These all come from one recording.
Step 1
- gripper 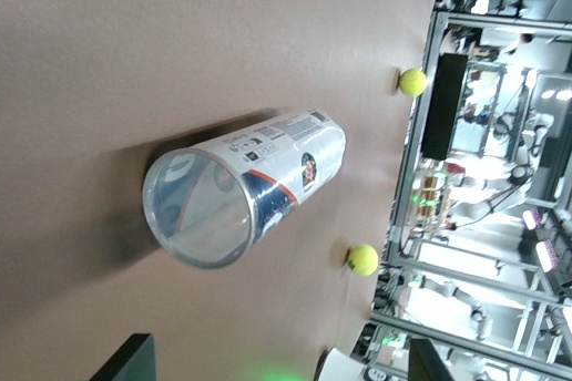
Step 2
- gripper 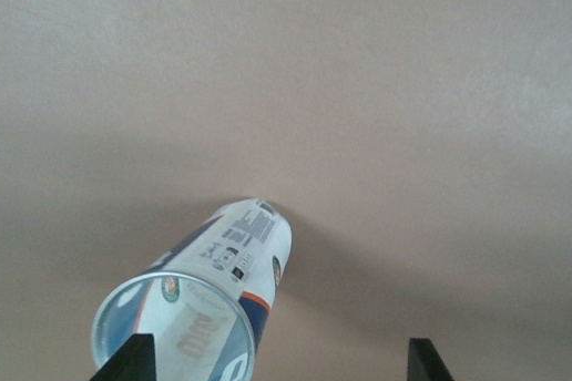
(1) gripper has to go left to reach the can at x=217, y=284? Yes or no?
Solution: yes
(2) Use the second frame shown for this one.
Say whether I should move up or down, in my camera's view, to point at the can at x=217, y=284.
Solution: up
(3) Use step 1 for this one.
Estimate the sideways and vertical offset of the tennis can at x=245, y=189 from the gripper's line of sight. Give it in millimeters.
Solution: left: 27 millimetres / up: 60 millimetres
